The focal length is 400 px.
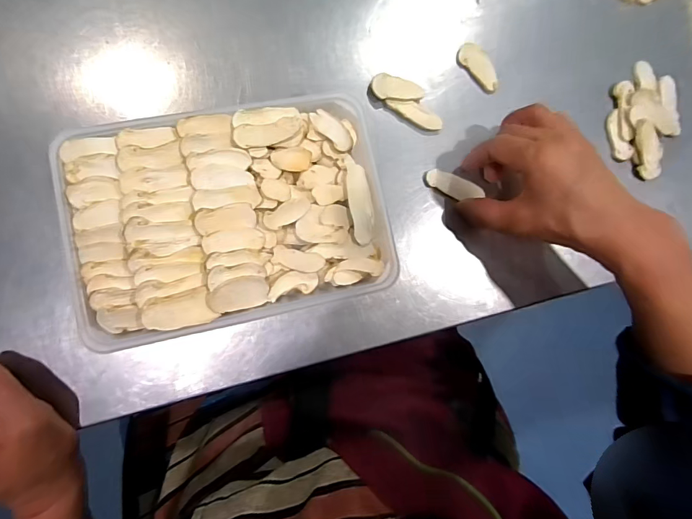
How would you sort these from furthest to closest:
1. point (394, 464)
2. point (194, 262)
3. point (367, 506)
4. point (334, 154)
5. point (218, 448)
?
point (218, 448)
point (334, 154)
point (194, 262)
point (394, 464)
point (367, 506)

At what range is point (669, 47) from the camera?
1.333 feet

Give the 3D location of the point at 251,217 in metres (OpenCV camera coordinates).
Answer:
(-0.071, -0.032, 0.289)

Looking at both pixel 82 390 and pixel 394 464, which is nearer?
pixel 394 464

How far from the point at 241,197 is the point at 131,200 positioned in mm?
76

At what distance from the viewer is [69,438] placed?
27.0 centimetres

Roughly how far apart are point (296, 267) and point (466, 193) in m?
0.16

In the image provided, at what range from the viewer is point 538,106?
1.042ft

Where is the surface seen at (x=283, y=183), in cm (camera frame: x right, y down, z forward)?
(-5.0, -6.0, 30.3)

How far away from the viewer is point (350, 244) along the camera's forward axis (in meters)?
0.31

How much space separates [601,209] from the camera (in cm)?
27.8

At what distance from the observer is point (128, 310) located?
269 millimetres

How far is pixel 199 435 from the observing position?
396 millimetres

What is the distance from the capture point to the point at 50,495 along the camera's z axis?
26.5cm

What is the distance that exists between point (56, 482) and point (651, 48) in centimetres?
63.1

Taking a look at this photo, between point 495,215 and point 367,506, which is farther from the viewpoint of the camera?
point 495,215

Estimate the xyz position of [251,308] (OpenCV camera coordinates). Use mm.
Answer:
(-70, 35, 290)

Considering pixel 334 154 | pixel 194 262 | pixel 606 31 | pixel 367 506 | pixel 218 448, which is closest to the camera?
pixel 367 506

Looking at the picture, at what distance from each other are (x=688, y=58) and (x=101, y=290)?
583 millimetres

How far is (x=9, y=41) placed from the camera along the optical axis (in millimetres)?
281

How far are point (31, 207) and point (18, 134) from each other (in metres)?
0.06

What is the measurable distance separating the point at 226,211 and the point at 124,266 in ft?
0.26

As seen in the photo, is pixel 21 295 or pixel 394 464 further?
pixel 21 295
